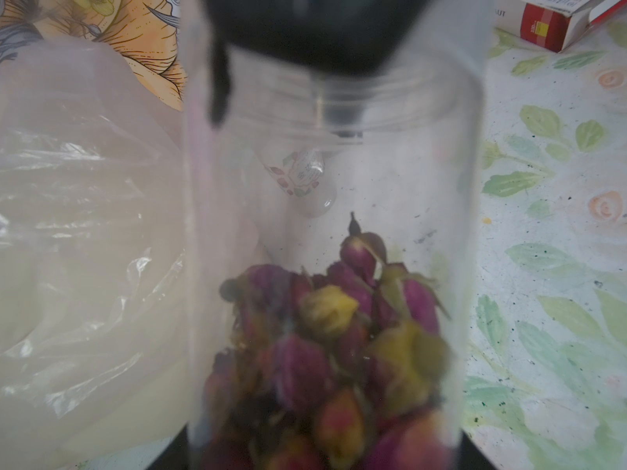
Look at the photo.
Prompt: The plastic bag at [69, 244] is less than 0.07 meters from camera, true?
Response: Nope.

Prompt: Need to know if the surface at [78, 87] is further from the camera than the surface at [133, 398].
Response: Nope.

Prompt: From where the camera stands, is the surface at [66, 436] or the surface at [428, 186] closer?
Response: The surface at [66, 436].

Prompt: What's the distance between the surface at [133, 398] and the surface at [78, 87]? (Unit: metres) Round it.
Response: Around 0.15 meters.

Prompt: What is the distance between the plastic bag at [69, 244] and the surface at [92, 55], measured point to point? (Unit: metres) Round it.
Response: Around 0.11 meters.

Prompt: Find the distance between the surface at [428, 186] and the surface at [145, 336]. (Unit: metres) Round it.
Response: Around 0.29 meters.

